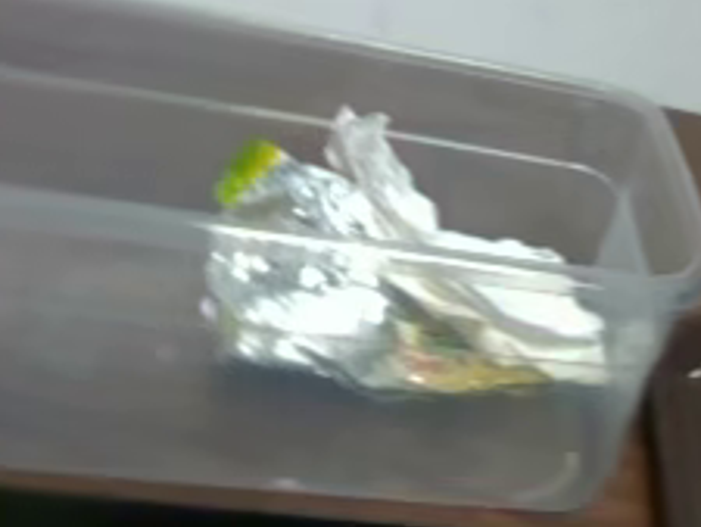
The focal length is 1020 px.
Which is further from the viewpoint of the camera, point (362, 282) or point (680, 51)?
point (680, 51)

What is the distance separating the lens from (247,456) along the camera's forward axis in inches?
12.54

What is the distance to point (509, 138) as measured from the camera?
1.224 ft

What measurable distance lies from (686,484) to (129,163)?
226 mm

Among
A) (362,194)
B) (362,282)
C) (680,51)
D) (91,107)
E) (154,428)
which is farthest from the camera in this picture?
(680,51)

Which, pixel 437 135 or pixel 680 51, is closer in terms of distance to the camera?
pixel 437 135

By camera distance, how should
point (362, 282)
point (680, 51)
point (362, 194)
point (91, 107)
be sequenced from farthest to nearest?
point (680, 51) > point (91, 107) > point (362, 194) > point (362, 282)

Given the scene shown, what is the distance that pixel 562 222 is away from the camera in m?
0.38

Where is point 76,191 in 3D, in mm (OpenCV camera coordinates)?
(-93, -26, 393)

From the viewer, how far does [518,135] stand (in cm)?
37.2

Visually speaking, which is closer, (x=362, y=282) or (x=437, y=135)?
(x=362, y=282)

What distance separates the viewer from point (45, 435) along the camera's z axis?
1.070 feet

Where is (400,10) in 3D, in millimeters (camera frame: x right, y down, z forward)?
(30, -148, 602)

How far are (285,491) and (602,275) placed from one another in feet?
0.39

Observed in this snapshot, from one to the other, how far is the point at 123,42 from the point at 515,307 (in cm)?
17.8

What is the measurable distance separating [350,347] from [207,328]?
39 mm

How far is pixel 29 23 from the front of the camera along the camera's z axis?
1.230 ft

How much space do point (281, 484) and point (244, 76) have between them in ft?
0.47

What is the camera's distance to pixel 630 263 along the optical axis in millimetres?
332

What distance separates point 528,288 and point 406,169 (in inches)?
4.72

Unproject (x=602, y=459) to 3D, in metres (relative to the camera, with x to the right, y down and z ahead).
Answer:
(0.078, 0.062, 0.310)

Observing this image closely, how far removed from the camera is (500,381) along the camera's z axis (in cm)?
29.4

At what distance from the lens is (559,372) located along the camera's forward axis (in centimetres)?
29.0
